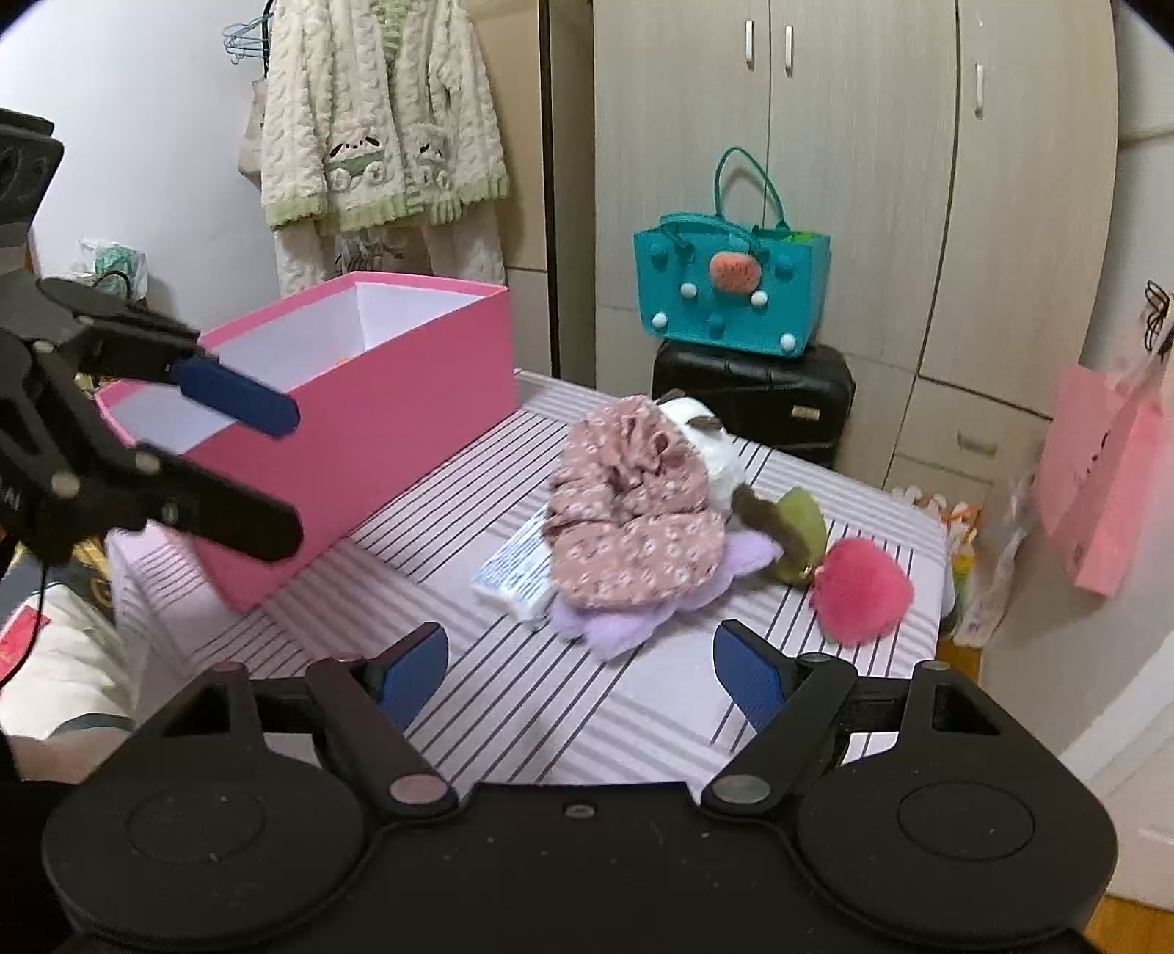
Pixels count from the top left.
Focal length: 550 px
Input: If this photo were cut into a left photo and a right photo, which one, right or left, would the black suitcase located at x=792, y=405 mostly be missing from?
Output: left
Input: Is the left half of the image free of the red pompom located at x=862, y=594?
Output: yes
